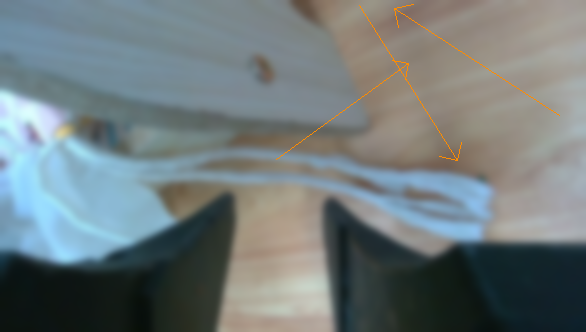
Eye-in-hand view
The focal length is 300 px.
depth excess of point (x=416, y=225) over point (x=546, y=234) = 4 cm
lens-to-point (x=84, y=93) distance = 7 cm
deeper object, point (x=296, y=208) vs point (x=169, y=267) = point (x=296, y=208)
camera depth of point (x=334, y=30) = 21 cm
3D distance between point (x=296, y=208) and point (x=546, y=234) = 15 cm
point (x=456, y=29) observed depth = 16 cm
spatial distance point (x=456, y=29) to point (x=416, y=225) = 11 cm
